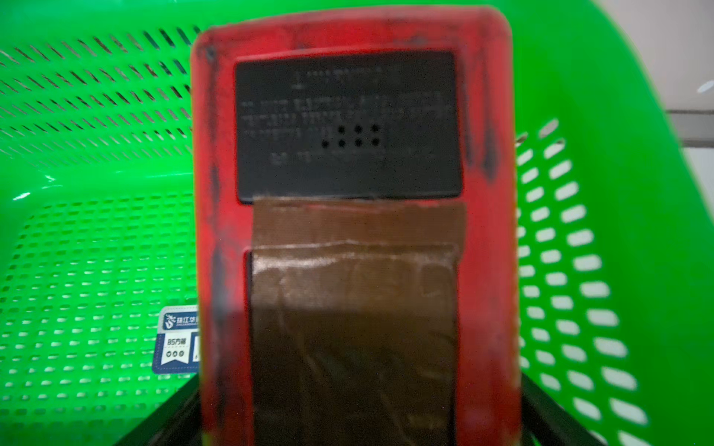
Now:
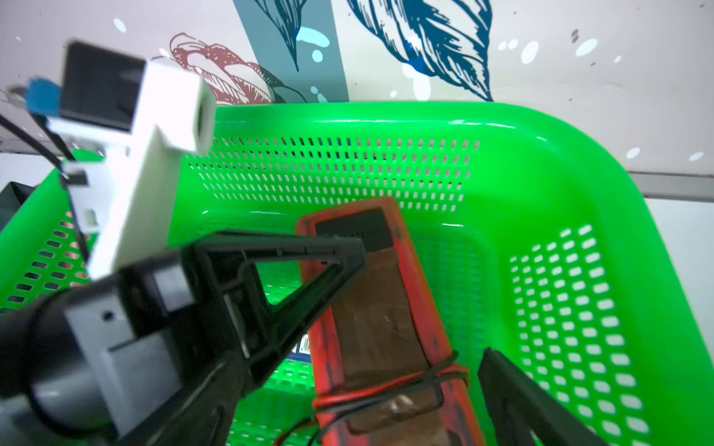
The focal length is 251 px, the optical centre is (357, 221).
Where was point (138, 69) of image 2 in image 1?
moved
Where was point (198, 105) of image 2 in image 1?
moved
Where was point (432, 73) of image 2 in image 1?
out of view
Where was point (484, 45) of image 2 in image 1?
out of view
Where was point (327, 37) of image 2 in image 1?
out of view
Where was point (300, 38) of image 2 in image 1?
out of view
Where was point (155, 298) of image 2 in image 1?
moved
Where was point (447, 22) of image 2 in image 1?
out of view
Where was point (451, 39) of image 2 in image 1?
out of view
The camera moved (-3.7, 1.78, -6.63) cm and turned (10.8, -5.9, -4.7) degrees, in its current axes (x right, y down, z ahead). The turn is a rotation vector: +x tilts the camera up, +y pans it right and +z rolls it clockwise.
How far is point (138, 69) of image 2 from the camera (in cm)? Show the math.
Match in image 1: it moved, so can't triangulate
Estimated depth ≈ 9.8 cm
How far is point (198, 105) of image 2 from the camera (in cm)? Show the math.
Match in image 1: it moved, so can't triangulate
Estimated depth ≈ 10.4 cm
